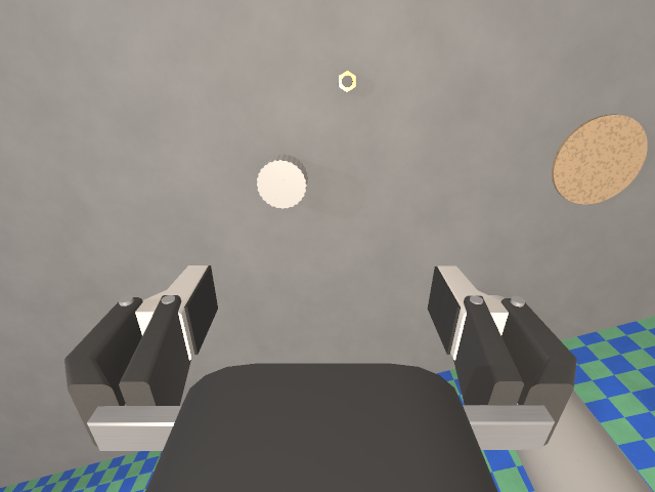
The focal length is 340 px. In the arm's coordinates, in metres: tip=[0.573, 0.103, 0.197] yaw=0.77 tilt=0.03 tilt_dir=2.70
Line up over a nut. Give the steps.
Nut: at (353, 81)
Where the gripper would land: (325, 167)
Offset right in the picture: about 0.026 m
Offset up in the picture: about 0.083 m
Picture right, in the arm's axes = (cos(yaw), sin(yaw)) = (cos(0.77), sin(0.77)) = (0.718, 0.696)
Picture up, in the arm's axes = (-sin(yaw), cos(yaw)) = (-0.696, 0.718)
Move = offset right * picture right + offset up * picture up = 0.026 * (0.718, 0.696) + 0.083 * (-0.696, 0.718) = (-0.039, 0.078) m
Goal = tip + move = (0.573, 0.103) + (-0.039, 0.078) = (0.534, 0.181) m
Length of the move = sqrt((-0.039)^2 + 0.078^2) = 0.087 m
Lined up to begin with (within 0.02 m)? 0.087 >= 0.02, so no
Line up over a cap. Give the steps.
Cap: at (282, 181)
Where the gripper would land: (325, 167)
Offset right in the picture: about -0.042 m
Offset up in the picture: about -0.009 m
Picture right, in the arm's axes = (cos(yaw), sin(yaw)) = (cos(0.77), sin(0.77)) = (0.718, 0.696)
Picture up, in the arm's axes = (-sin(yaw), cos(yaw)) = (-0.696, 0.718)
Move = offset right * picture right + offset up * picture up = -0.042 * (0.718, 0.696) + (-0.009) * (-0.696, 0.718) = (-0.024, -0.036) m
Goal = tip + move = (0.573, 0.103) + (-0.024, -0.036) = (0.549, 0.067) m
Length of the move = sqrt((-0.024)^2 + (-0.036)^2) = 0.043 m
Lined up to begin with (within 0.02 m)? 0.043 >= 0.02, so no
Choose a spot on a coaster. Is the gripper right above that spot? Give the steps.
Coaster: at (599, 159)
Where the gripper would land: (325, 167)
Offset right in the picture: about 0.289 m
Offset up in the picture: about 0.012 m
Picture right, in the arm's axes = (cos(yaw), sin(yaw)) = (cos(0.77), sin(0.77)) = (0.718, 0.696)
Picture up, in the arm's axes = (-sin(yaw), cos(yaw)) = (-0.696, 0.718)
Move = offset right * picture right + offset up * picture up = 0.289 * (0.718, 0.696) + 0.012 * (-0.696, 0.718) = (0.199, 0.210) m
Goal = tip + move = (0.573, 0.103) + (0.199, 0.210) = (0.772, 0.313) m
Length of the move = sqrt(0.199^2 + 0.210^2) = 0.289 m
Lined up (within 0.02 m)? 0.289 >= 0.02, so no
